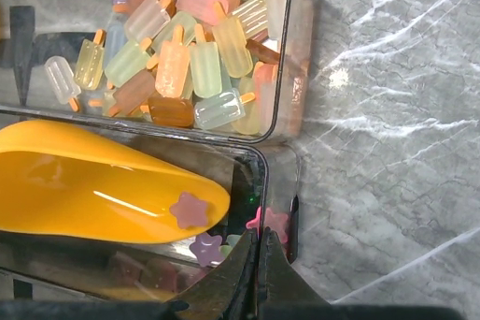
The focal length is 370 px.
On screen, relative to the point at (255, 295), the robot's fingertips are higher.
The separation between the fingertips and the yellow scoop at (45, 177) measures 10.8 cm.
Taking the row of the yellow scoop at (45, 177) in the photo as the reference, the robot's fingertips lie below it.
